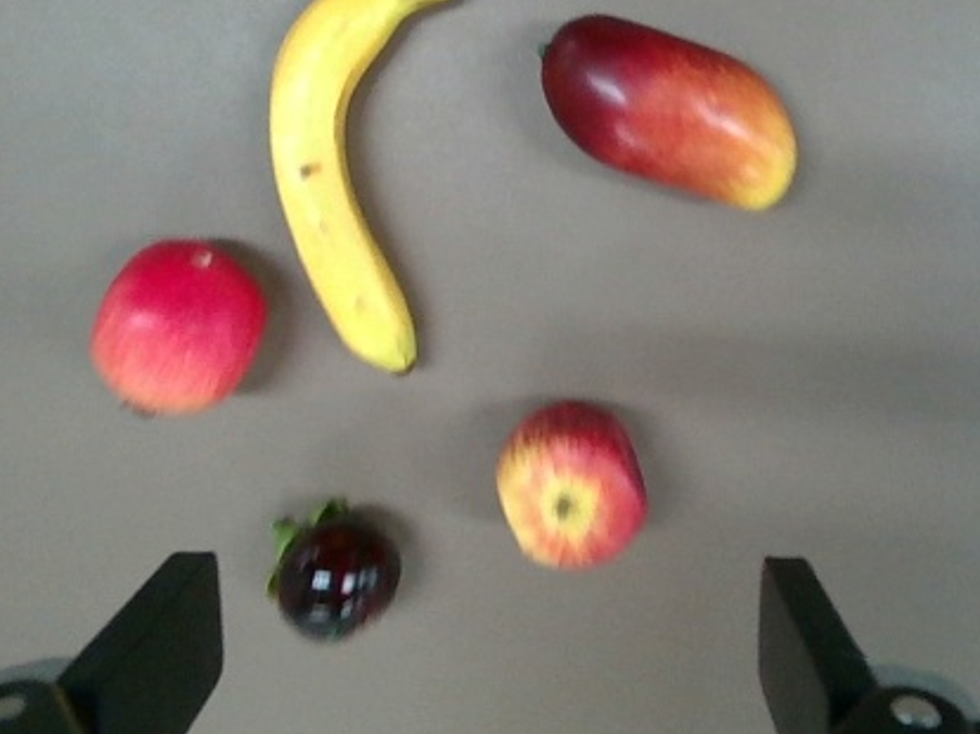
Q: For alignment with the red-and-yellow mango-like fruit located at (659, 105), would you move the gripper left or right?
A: Right
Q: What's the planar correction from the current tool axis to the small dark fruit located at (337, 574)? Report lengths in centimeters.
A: Left 9.0 cm / down 11.1 cm
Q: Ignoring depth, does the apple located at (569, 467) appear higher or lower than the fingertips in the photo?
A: Higher
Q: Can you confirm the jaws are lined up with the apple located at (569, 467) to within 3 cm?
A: No
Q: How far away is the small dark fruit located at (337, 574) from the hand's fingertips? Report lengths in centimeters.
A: Approx. 29.9 cm
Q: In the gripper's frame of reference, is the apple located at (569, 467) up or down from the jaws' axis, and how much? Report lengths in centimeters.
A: Down 5.0 cm
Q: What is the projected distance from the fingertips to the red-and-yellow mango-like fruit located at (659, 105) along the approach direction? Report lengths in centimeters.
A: Approx. 23.0 cm
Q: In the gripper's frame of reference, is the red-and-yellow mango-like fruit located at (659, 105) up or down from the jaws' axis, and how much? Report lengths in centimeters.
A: Up 10.7 cm
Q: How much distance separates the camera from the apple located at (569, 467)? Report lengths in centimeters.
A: Approx. 40.3 cm
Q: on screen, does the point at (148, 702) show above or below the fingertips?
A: Below
